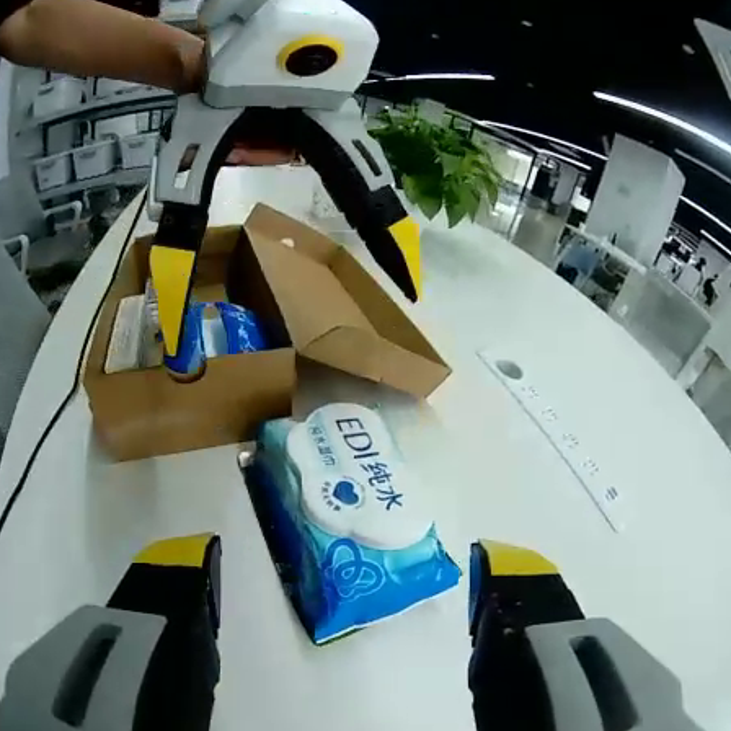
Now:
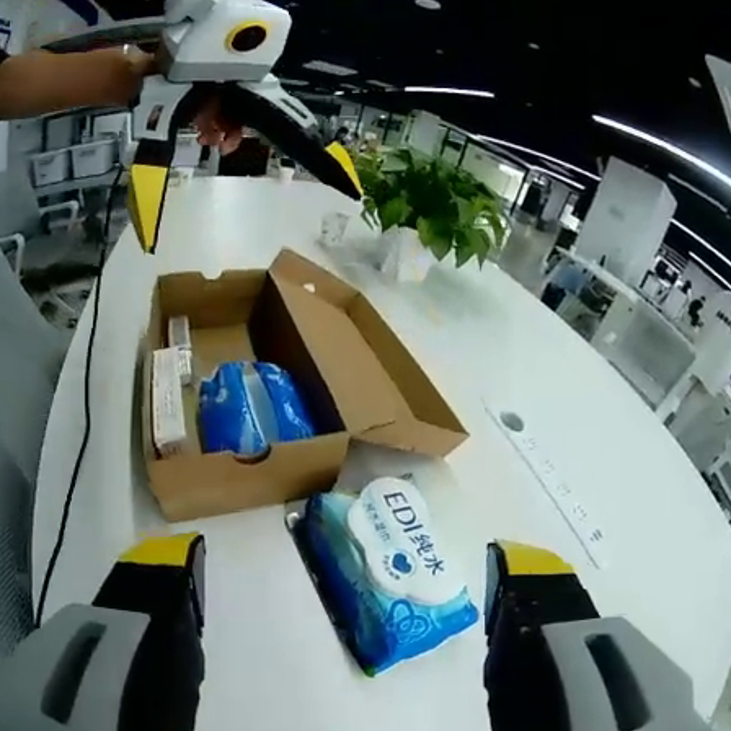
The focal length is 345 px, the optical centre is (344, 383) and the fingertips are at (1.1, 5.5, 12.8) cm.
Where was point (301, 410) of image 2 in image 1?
[257, 341]
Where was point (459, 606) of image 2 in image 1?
[425, 554]
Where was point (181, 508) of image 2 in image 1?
[124, 437]
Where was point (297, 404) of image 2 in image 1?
[255, 336]
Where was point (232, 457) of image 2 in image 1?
[168, 374]
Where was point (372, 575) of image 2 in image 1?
[307, 504]
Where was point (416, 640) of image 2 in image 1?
[365, 595]
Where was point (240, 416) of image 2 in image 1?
[191, 347]
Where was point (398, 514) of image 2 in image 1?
[350, 440]
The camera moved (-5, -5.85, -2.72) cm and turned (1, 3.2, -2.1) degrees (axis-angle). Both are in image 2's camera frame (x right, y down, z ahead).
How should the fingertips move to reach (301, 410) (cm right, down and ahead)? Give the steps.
Same point in image 1: (257, 341)
Lens distortion: small
With the camera's turn undone = (257, 341) rotated by (-1, -3.2, 2.1) degrees = (238, 343)
Parallax in y = 343 - 410 = -67 px
Pixels from centre = 343 - 383 = -40 px
Depth = (focal length × move down - pixels from centre × move ahead) / parallax = (345 × (-5.85) - (-40) × (-2.72)) / (-67) = (-2018.25 - 108.8) / (-67) = -2127.05 / (-67) = 31.7 cm
Right of the camera = (x - centre x) × depth / focal length = (301 - 344) × 31.7 / 345 = -4.0 cm
Down from the camera = (y - centre y) × depth / focal length = (410 - 383) × 31.7 / 345 = 2.5 cm
From the fingertips = (right, down, depth) - fingertips = (-4.0, 2.5, 31.7) - (1.1, 5.5, 12.8) = (-5.1, -3.0, 18.9) cm
Between the fingers? no
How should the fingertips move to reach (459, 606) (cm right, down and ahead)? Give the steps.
Same point in image 1: (425, 554)
Lens distortion: too large to triangulate
Depth by eye ≈ 19.7 cm
Right of the camera ≈ 8.1 cm
Down from the camera ≈ 15.8 cm
From the fingertips = (right, down, depth) - fingertips = (8.1, 15.8, 19.7) - (1.1, 5.5, 12.8) = (7.0, 10.3, 6.9) cm
Between the fingers? no
